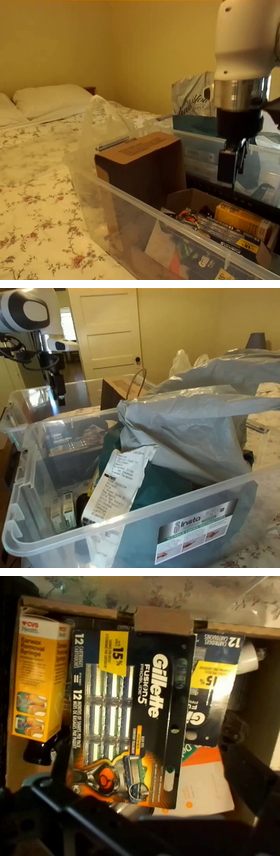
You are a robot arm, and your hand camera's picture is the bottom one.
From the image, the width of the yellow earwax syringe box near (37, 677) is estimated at 2.3 inches.
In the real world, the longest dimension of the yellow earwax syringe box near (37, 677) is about 5.2 inches.
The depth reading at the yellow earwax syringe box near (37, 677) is 11.9 inches.
